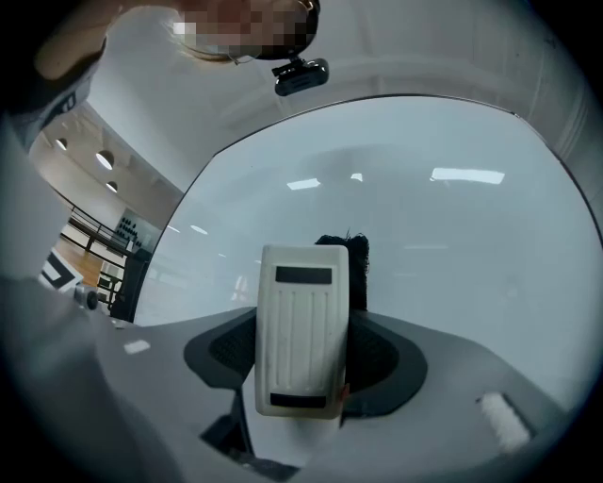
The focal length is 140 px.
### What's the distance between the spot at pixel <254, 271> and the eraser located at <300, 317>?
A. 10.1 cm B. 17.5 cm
A

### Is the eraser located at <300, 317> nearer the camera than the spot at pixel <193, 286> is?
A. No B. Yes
B

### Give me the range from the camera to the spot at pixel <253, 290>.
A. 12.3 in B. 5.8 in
B

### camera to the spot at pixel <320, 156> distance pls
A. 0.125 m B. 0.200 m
B

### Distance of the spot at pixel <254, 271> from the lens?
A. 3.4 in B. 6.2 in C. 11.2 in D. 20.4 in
B

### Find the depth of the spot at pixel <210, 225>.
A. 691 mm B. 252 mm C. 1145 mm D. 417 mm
B

